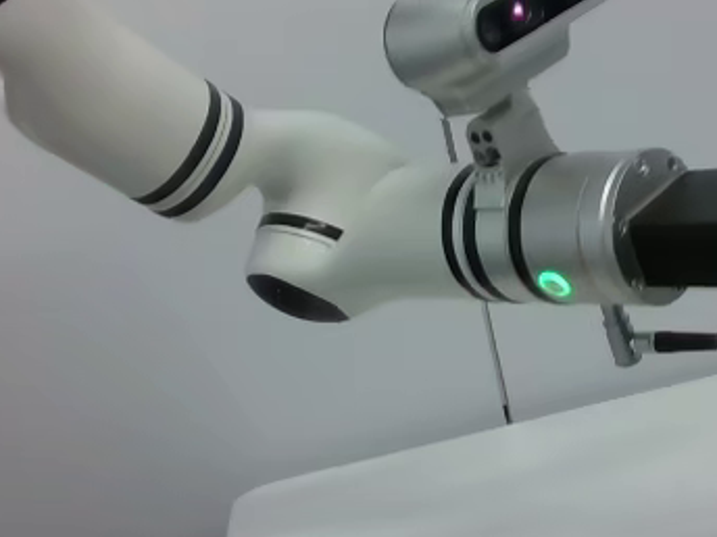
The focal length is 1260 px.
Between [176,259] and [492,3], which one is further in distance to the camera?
[176,259]

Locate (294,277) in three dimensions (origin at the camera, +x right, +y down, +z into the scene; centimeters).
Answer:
(-2.8, 0.4, 56.7)

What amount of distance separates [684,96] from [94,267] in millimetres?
401

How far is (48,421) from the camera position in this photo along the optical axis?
2.767ft

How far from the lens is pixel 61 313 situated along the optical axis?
833 mm

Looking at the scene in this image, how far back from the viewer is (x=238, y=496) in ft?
2.808

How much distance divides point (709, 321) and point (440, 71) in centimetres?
46.5

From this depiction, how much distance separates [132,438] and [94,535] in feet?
0.229

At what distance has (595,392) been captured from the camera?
0.853 meters

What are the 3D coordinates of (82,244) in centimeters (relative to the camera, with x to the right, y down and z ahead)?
(-17.4, -1.5, 82.7)

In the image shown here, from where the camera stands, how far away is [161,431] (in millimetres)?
847

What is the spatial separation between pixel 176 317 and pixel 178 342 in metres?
0.017

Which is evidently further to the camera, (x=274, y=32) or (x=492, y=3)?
(x=274, y=32)

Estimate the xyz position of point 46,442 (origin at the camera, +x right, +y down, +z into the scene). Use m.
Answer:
(-0.199, 0.112, 0.845)

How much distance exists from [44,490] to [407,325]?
0.843 feet

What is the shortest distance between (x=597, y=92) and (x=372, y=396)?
0.829 ft

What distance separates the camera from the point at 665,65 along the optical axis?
2.698 ft

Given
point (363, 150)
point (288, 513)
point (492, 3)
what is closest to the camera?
point (492, 3)

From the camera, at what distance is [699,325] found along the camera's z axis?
852mm

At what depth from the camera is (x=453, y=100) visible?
1.538 ft

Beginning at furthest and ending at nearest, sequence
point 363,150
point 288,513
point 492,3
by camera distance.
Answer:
point 288,513 → point 363,150 → point 492,3

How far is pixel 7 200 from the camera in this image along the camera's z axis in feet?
2.696

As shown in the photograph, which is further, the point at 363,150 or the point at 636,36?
the point at 636,36
